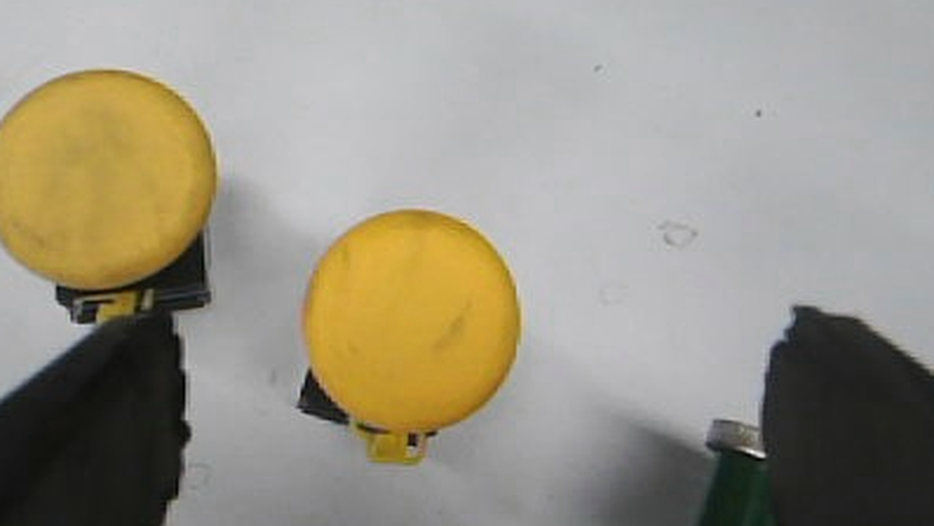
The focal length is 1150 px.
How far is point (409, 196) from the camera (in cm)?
27.9
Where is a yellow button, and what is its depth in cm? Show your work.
Location: (99, 170)
Edges: (100, 71), (100, 287)
Span in the image = 287 − 71 = 216 px
Real span ≈ 3.7 cm
Distance = focal length × real span / span in the image = 1150 × 3.7 / 216 = 19.7 cm
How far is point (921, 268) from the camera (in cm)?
29.5
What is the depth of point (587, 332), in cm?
27.7
